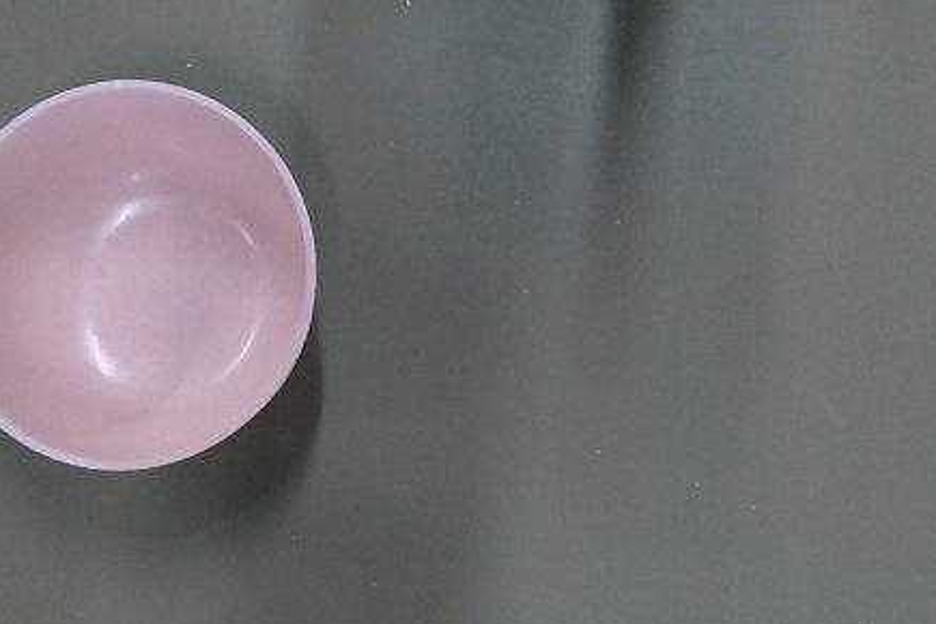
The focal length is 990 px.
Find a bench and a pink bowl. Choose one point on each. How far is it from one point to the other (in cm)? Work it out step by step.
Bench: at (724, 452), depth ≈ 37.8 cm
Pink bowl: at (128, 276), depth ≈ 39.4 cm
Difference in the image plane ≈ 24.2 cm
Depth difference = 39.4 − 37.8 = 1.6 cm
Total distance = √(difference in the image plane² + depth difference²) = √(24.2² + 1.6²) = 24.3 cm
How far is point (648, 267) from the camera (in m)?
0.383
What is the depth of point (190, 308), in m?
0.394
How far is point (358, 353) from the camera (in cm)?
39.1
